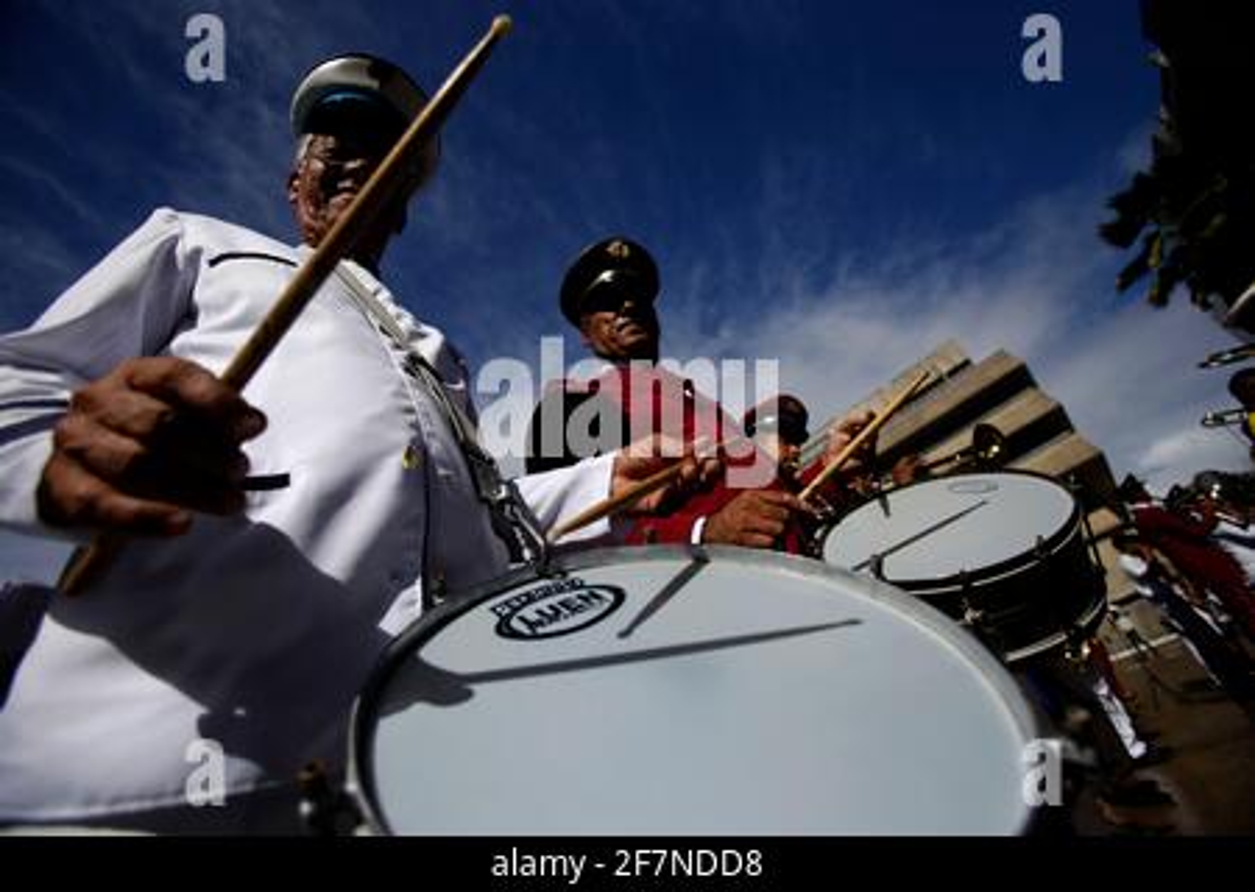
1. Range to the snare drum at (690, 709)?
45.0 cm.
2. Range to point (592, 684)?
47.0 cm.
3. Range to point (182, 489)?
40.6 cm.
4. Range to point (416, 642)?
49.1 cm.
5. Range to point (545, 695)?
45.9 cm.
